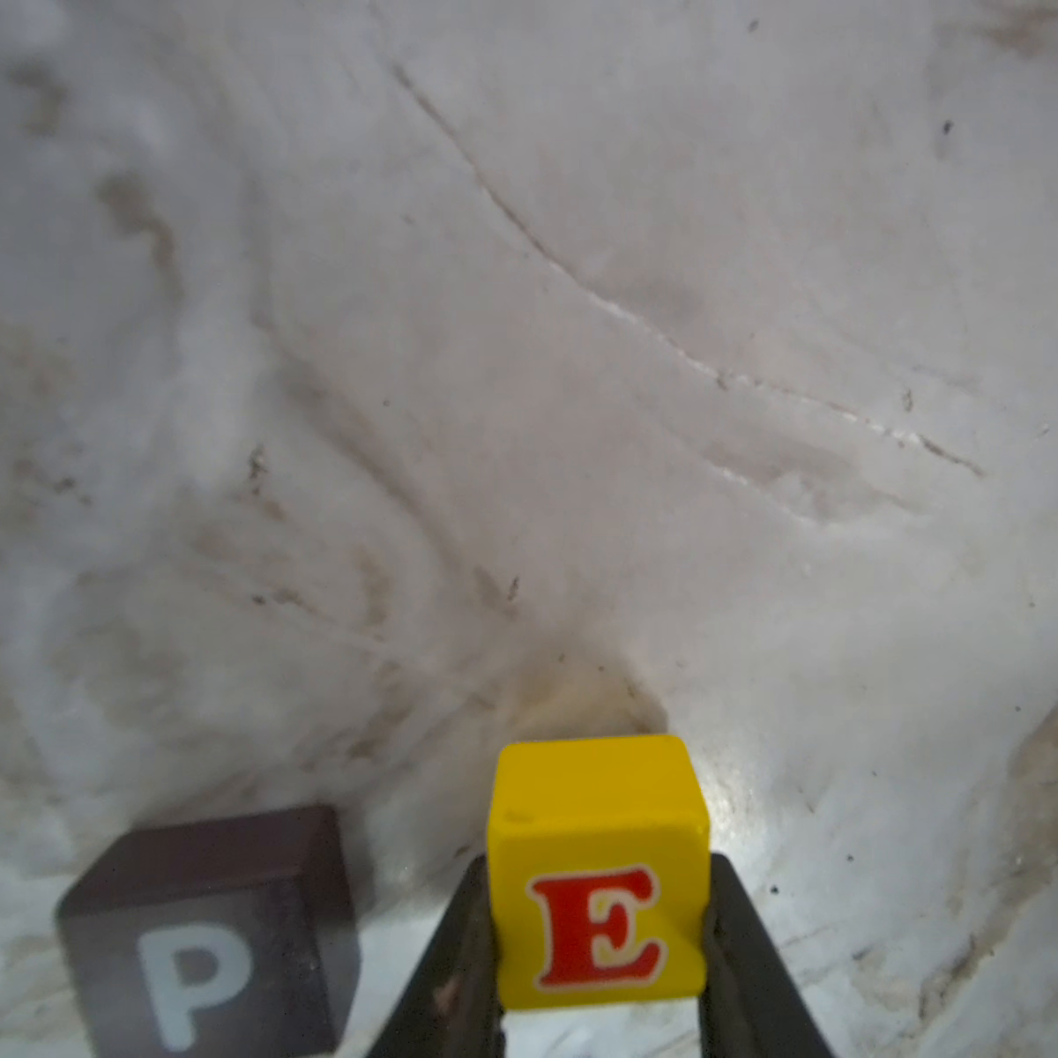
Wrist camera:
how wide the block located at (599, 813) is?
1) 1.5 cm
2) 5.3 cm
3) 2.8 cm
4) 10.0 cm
3

